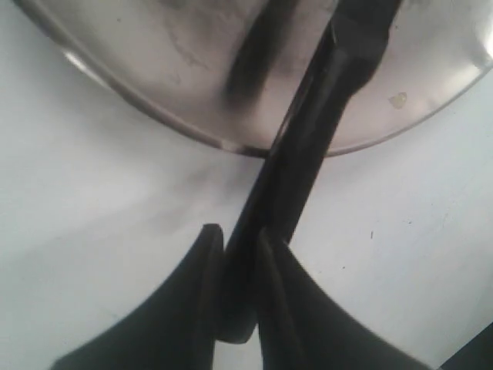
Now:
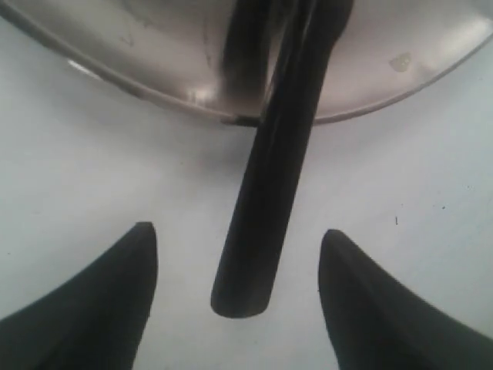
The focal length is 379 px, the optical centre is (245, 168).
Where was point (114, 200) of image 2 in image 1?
[139, 220]
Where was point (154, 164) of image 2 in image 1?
[180, 187]
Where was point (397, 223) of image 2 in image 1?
[372, 237]
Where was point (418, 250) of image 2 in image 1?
[385, 259]
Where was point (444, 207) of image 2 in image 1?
[410, 223]
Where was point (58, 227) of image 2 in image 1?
[84, 247]
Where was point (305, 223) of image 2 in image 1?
[299, 238]
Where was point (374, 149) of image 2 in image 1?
[364, 173]
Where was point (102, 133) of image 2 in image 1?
[138, 159]
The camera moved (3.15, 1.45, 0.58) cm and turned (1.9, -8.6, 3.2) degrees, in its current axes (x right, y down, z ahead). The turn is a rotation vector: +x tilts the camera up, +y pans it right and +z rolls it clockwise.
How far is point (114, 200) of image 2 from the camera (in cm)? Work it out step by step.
Same point in image 1: (139, 220)
Lens distortion: small
With the camera's turn undone = (139, 220) rotated by (-1.9, 8.6, -3.2) degrees = (201, 235)
Disparity in x = 201 - 114 = 87 px
Pixels from centre = 201 - 245 = -44 px
Depth = (focal length × move right - pixels from centre × move ahead) / disparity = (379 × 3.15 - (-44) × 0.58) / 87 = (1193.85 - (-25.52)) / 87 = 1219.37 / 87 = 14.0 cm
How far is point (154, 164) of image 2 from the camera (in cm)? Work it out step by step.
Same point in image 1: (180, 187)
Lens distortion: small
With the camera's turn undone = (180, 187) rotated by (-1.9, 8.6, -3.2) degrees = (239, 201)
Disparity in x = 239 - 154 = 85 px
Pixels from centre = 239 - 245 = -6 px
Depth = (focal length × move right - pixels from centre × move ahead) / disparity = (379 × 3.15 - (-6) × 0.58) / 85 = (1193.85 - (-3.48)) / 85 = 1197.33 / 85 = 14.1 cm
